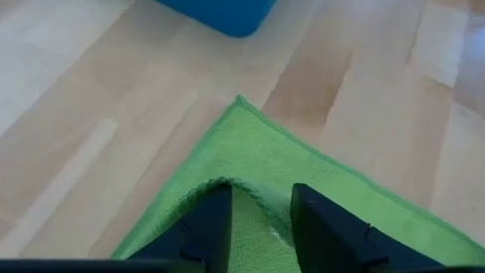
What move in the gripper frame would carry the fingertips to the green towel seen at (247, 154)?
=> left: 1mm, down: 29mm, forward: 114mm
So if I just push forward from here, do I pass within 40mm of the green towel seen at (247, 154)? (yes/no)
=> yes
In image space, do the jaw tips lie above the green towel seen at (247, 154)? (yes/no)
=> no
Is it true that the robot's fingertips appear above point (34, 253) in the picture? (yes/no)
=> yes
